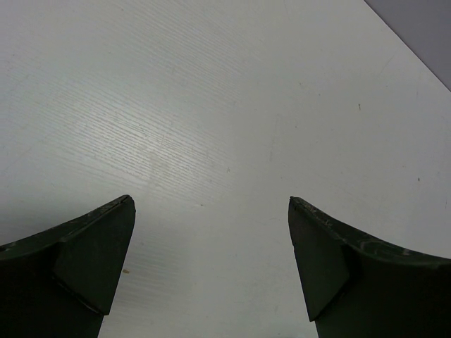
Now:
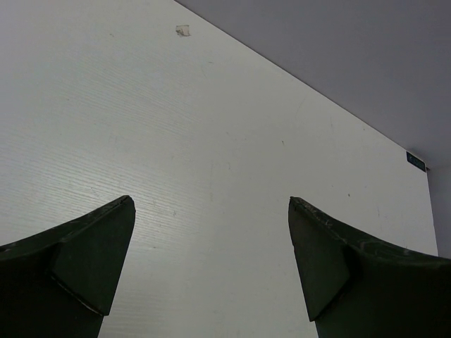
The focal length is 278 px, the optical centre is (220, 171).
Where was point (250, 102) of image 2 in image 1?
[331, 49]
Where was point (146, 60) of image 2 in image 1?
out of view
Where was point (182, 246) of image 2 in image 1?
[231, 208]
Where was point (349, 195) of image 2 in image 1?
[418, 179]
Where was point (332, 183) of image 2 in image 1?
[404, 163]
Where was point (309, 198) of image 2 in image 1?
[375, 175]
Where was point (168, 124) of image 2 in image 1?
[234, 62]
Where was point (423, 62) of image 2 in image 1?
out of view
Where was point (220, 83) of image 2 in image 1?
[301, 19]
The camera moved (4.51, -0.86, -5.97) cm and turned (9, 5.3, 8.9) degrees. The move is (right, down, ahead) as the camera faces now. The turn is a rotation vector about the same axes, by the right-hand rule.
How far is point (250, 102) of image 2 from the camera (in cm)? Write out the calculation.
Same point in image 1: (331, 49)
Lens distortion: small
Without the rotation = (331, 49) rotated by (-9, -5.3, -8.9) degrees = (282, 88)
Parallax in x = 282 - 250 = 32 px
Pixels from centre = 282 - 220 = 62 px
Depth = (focal length · move right - pixels from centre · move ahead) / parallax = (278 · 4.51 - 62 · (-5.97)) / 32 = (1253.78 - (-370.14)) / 32 = 1623.92 / 32 = 50.7 cm
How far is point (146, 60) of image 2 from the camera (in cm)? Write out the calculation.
Same point in image 1: out of view, so can't triangulate
Estimated depth ≈ 41.0 cm
